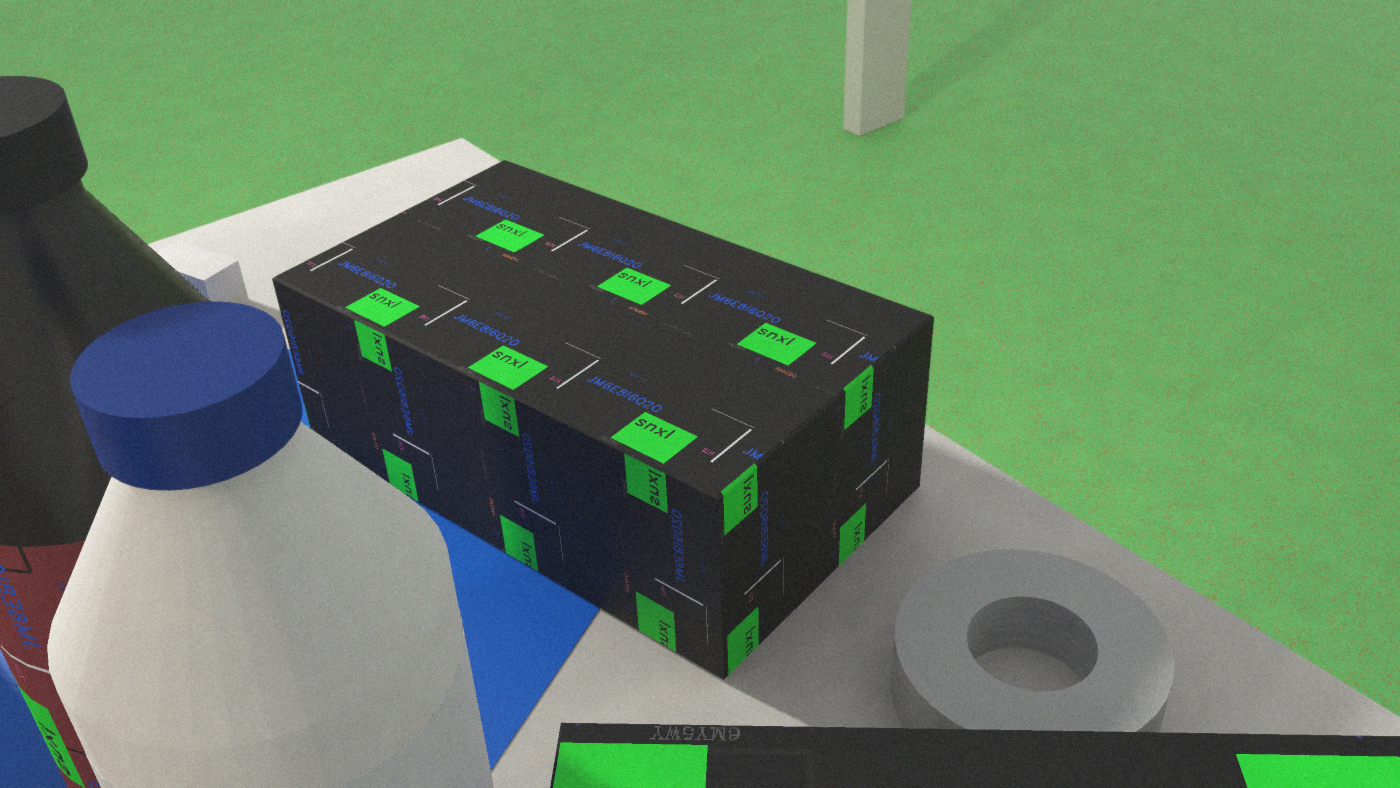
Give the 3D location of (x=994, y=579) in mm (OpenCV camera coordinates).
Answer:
(77, 49, 349)

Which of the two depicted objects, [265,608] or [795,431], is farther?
[795,431]

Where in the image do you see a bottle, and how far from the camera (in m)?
[251,582], 0.196 m

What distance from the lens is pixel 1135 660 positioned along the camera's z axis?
32.5 cm

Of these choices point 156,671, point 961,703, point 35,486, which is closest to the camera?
point 156,671

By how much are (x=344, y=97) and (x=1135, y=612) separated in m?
2.826

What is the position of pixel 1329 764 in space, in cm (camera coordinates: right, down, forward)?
(12.6, 7.4, 26.7)

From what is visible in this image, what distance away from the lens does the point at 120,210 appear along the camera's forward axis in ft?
8.272

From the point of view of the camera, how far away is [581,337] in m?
0.368

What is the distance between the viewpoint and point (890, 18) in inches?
101.50

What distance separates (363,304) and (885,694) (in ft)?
0.602

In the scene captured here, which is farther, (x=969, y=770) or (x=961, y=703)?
(x=961, y=703)

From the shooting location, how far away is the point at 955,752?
10.71 inches

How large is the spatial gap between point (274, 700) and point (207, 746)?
0.012m

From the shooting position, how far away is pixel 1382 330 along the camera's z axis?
6.763 feet

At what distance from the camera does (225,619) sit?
0.640 ft

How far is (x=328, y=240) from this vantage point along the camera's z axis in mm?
548

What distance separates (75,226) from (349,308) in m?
0.151
